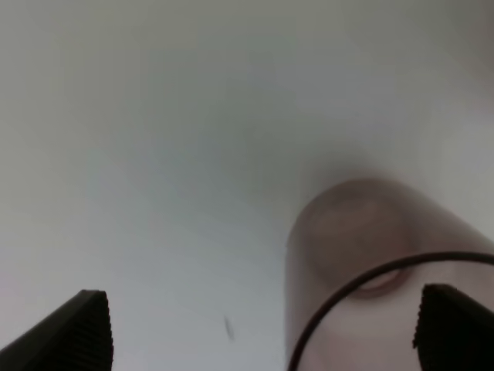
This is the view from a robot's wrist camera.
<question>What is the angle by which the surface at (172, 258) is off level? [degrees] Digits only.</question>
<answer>0</answer>
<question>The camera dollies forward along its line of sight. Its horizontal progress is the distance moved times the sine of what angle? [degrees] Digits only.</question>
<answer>12</answer>
